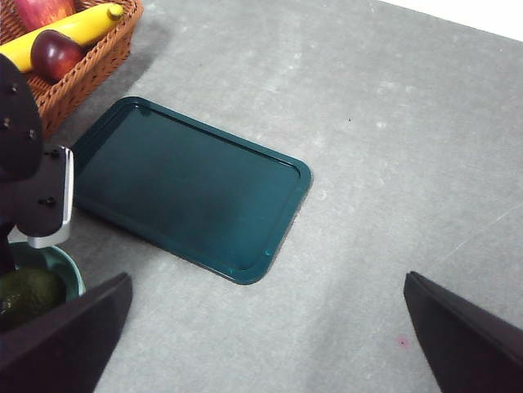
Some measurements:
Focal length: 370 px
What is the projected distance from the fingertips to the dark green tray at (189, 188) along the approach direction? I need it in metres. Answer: Estimated 0.284 metres.
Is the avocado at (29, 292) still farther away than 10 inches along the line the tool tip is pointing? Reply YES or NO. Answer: NO
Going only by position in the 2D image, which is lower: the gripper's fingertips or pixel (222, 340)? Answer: Pixel (222, 340) is lower in the 2D image.
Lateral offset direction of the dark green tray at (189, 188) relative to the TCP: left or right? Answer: It's left for the dark green tray at (189, 188).
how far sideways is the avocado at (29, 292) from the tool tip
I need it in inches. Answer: 7.1 inches to the left, roughly.
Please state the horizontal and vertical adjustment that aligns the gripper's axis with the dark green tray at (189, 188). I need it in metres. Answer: You'd move 0.089 metres to the left and 0.071 metres down.
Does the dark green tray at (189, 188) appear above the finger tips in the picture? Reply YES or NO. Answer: YES.
